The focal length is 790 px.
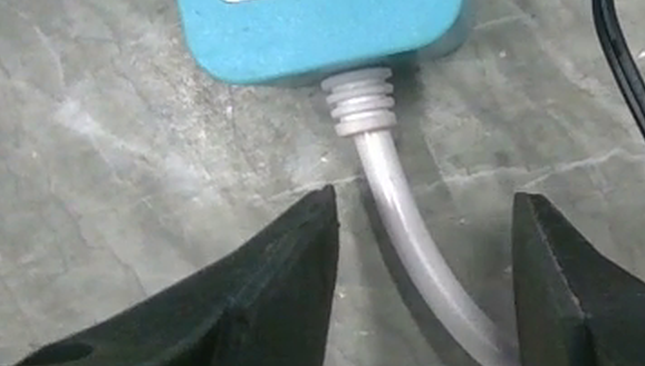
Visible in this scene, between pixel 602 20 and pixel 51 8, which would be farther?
pixel 51 8

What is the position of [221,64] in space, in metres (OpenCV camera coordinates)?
(-0.017, -0.020, 0.137)

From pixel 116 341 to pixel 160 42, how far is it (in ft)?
0.324

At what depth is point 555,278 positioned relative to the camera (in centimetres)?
9.6

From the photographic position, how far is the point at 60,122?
17.9 cm

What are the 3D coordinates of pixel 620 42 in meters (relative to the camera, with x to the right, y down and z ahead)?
(0.060, -0.028, 0.150)

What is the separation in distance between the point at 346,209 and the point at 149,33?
0.056m

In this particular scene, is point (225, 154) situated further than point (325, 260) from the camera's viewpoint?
Yes

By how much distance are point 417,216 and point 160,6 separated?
0.232ft

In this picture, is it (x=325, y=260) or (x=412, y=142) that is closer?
(x=325, y=260)

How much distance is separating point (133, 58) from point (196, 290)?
86 millimetres

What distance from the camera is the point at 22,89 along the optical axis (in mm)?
180

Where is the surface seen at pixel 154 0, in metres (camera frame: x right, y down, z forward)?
(-0.035, -0.039, 0.171)

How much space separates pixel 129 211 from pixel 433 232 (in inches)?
2.57

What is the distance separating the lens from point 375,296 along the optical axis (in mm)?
168

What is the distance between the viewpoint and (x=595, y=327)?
79 mm

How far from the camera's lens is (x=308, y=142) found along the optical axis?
167 millimetres

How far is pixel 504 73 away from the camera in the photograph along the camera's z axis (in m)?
0.156

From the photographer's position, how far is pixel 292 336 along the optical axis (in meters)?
0.111

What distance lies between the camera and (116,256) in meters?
0.180
